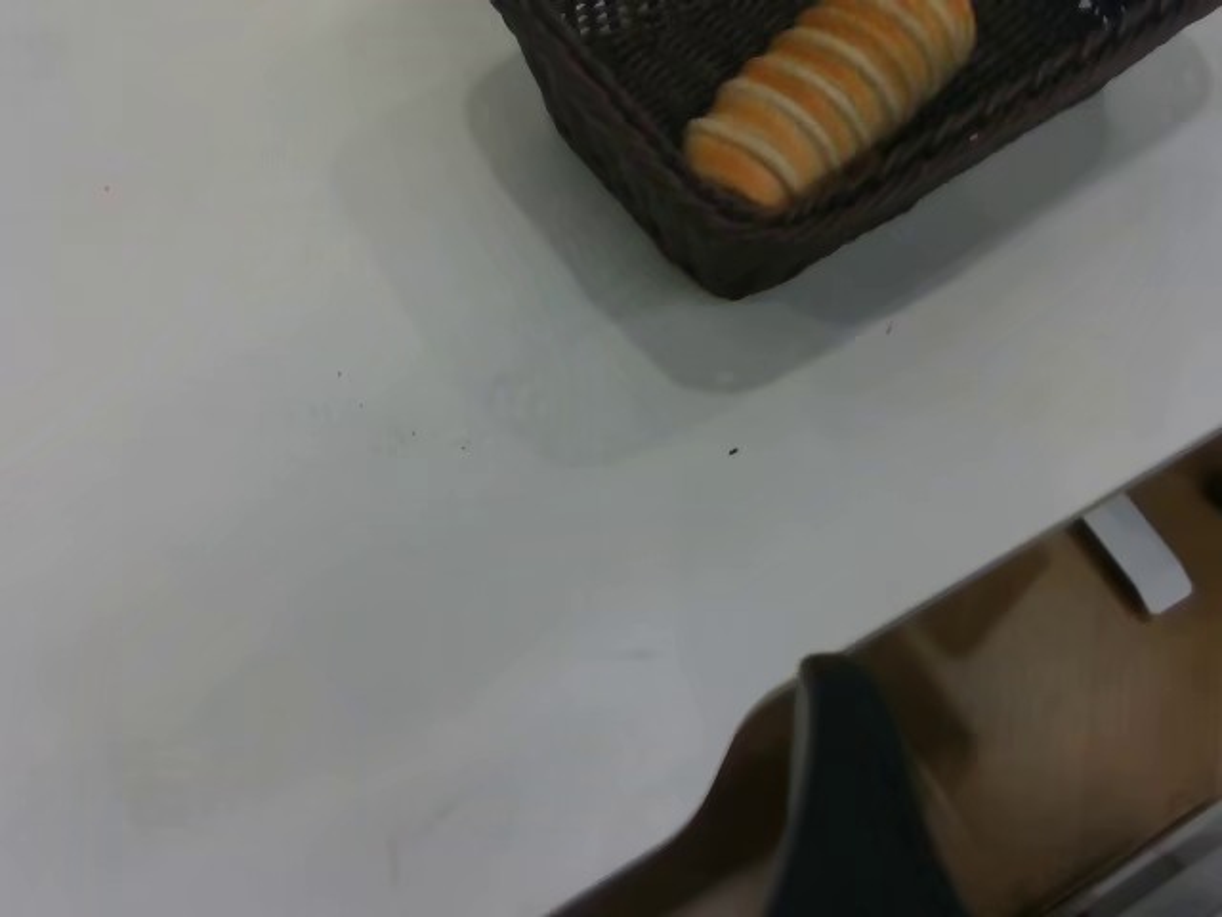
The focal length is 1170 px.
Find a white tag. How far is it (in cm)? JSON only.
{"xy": [1138, 554], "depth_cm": 144.8}
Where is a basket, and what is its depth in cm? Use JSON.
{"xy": [650, 134], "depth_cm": 40.0}
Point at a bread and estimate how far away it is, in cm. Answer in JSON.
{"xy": [829, 96], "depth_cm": 45.5}
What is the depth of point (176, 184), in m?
0.512
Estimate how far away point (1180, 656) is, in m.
1.406
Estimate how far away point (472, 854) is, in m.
0.402
